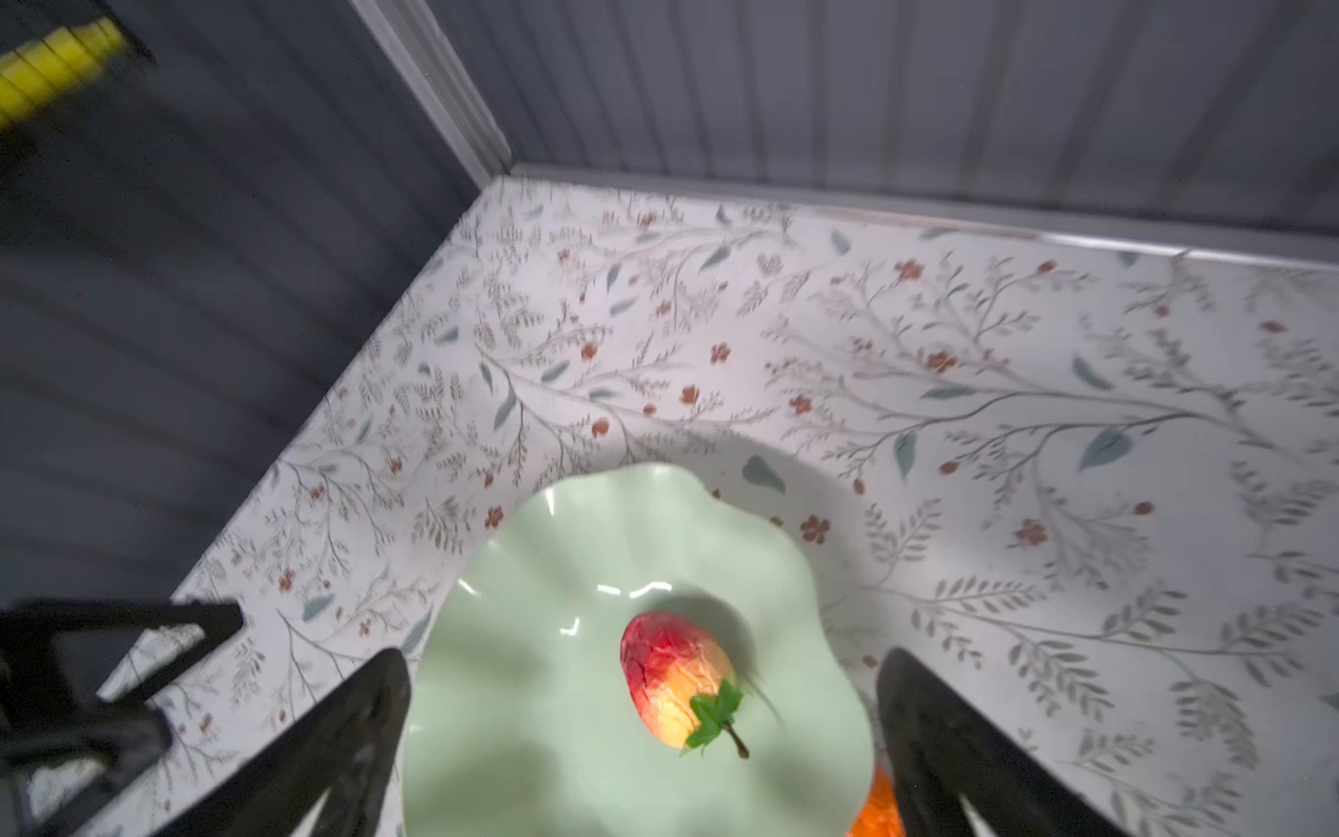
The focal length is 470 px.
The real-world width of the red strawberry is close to 52 mm.
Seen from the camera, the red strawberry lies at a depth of 225 mm.
